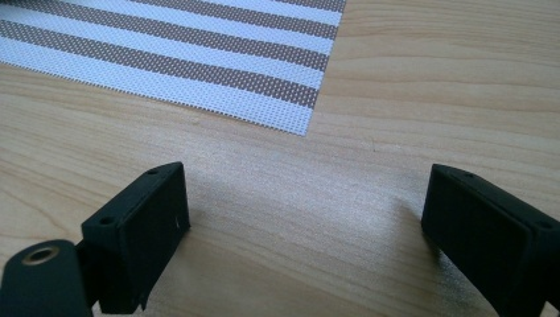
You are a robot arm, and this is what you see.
depth of the spot at pixel (x=486, y=13) - 156 mm
depth at the spot at pixel (x=45, y=272) - 49 mm
the spot at pixel (x=135, y=94) distance from lens - 128 mm
farther of the spot at pixel (x=256, y=250) and the spot at pixel (x=404, y=68) - the spot at pixel (x=404, y=68)
measured depth of the spot at pixel (x=519, y=19) - 155 mm
the spot at pixel (x=486, y=13) ↔ the spot at pixel (x=45, y=272) distance - 212 mm
line length the spot at pixel (x=404, y=68) to the spot at pixel (x=256, y=250) - 108 mm
